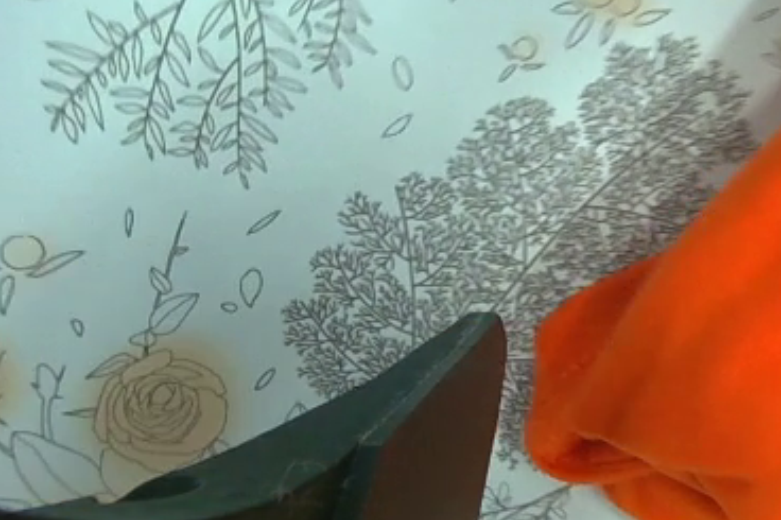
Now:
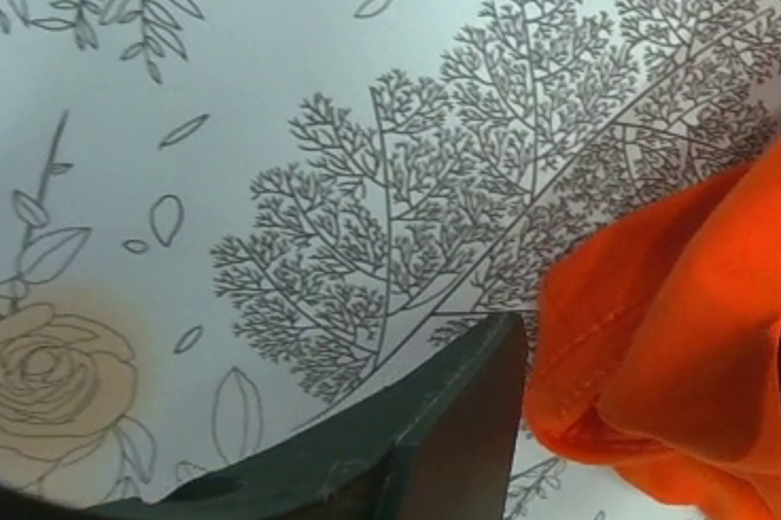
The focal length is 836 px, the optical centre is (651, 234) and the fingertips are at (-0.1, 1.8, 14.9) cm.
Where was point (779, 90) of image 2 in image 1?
[725, 174]
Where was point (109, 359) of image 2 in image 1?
[208, 393]
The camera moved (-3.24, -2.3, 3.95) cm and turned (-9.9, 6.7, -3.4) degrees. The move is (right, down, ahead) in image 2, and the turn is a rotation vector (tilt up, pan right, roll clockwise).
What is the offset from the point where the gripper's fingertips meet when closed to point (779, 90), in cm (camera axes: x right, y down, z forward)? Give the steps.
Match in image 1: (725, 174)
Lens distortion: small
Corrected for the turn = (725, 174) rotated by (9.9, -6.7, 3.4) degrees = (635, 28)
Disparity in x = 635 − 779 = -144 px
Pixels from centre = 635 − 651 = -16 px
Depth = (focal length × move right − pixels from centre × move ahead) / disparity = (836 × (-3.24) − (-16) × 3.95) / (-144) = (-2708.64 − (-63.2)) / (-144) = -2645.44 / (-144) = 18.4 cm
Right of the camera = (x − centre x) × depth / focal length = (779 − 651) × 18.4 / 836 = 2.8 cm
Down from the camera = (y − centre y) × depth / focal length = (90 − 234) × 18.4 / 836 = -3.2 cm
From the fingertips = (right, down, depth) − fingertips = (2.8, -3.2, 18.4) − (-0.1, 1.8, 14.9) = (2.9, -5.0, 3.5) cm
Would the fingertips close on that exact spot? no
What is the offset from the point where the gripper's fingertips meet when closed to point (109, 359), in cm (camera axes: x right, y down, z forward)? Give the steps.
Match in image 1: (208, 393)
Lens distortion: small
Corrected for the turn = (208, 393) rotated by (9.9, -6.7, 3.4) degrees = (77, 222)
Disparity in y = 222 − 359 = -137 px
Pixels from centre = 222 − 234 = -12 px
Depth = (focal length × move down − pixels from centre × move ahead) / disparity = (836 × (-2.3) − (-12) × 3.95) / (-137) = (-1922.8 − (-47.4)) / (-137) = -1875.4 / (-137) = 13.7 cm
Right of the camera ≈ -9.1 cm
Down from the camera ≈ 2.1 cm
From the fingertips = (right, down, depth) − fingertips = (-9.1, 2.1, 13.7) − (-0.1, 1.8, 14.9) = (-9.0, 0.3, -1.2) cm
Would the fingertips close on that exact spot? no
